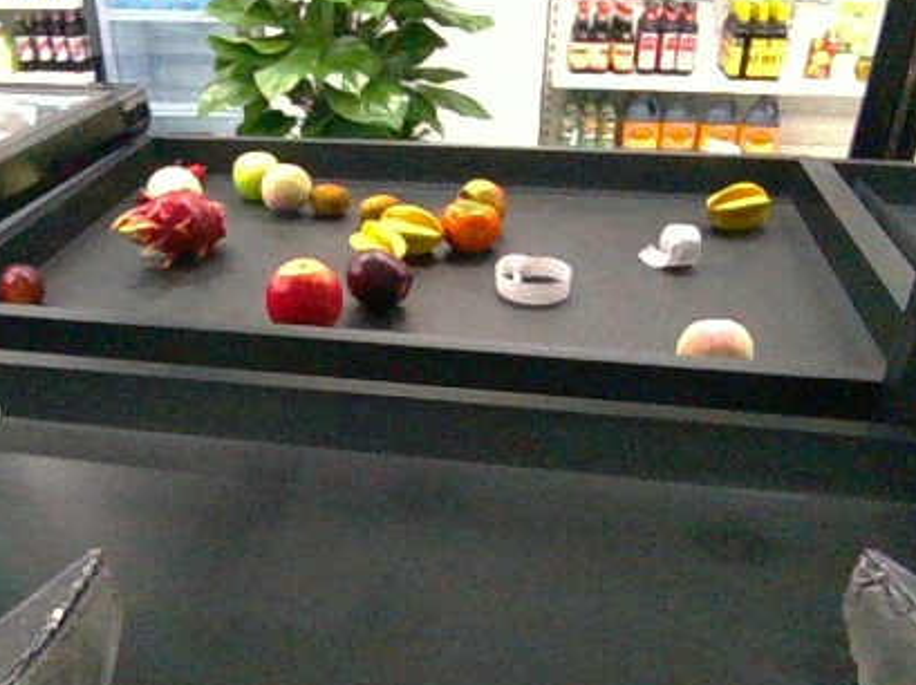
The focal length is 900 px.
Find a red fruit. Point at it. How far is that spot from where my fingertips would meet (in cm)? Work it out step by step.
Where the fingertips would meet: pixel (458, 571), depth ≈ 10.0 cm
Red fruit: pixel (180, 224), depth ≈ 125.5 cm
Forward = object depth - fingertip depth = 125.5 - 10.0 = 115.5 cm
Right of the fingertips ≈ -30.1 cm
Down from the fingertips ≈ -22.8 cm
Distance = sqrt(forward^2 + right^2 + down^2) = sqrt(115.5^2 + (-30.1)^2 + (-22.8)^2) = 121.5 cm
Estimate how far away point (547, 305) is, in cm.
114.4
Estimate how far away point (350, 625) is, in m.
0.681
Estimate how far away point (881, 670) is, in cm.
9.2
